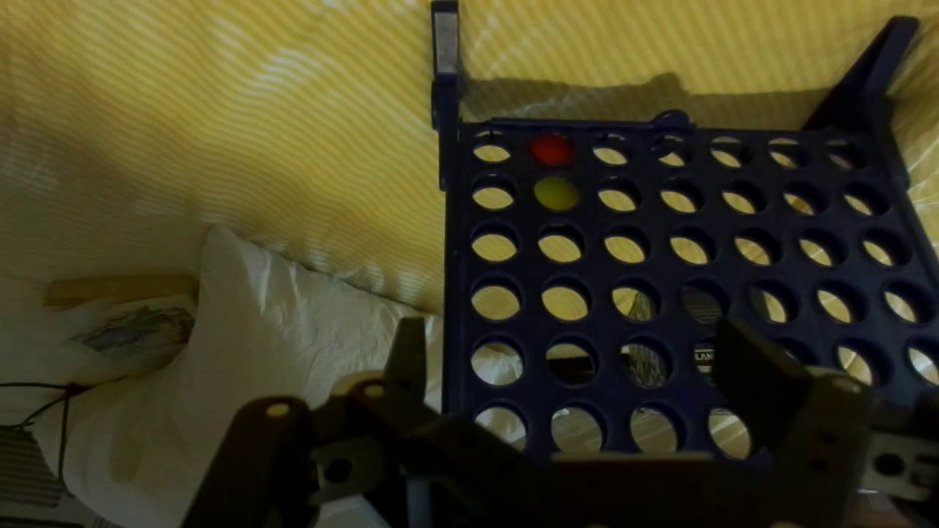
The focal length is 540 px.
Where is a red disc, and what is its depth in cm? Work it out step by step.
Location: (552, 149)
Endpoints: (530, 149), (574, 149)
Span in the image = 574 − 530 = 44 px
Real span ≈ 2.5 cm
Depth = focal length × real span ÷ span in the image = 540 × 2.5 ÷ 44 = 30.7 cm
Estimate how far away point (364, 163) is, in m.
0.394
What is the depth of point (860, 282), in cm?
26.7
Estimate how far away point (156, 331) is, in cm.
57.4
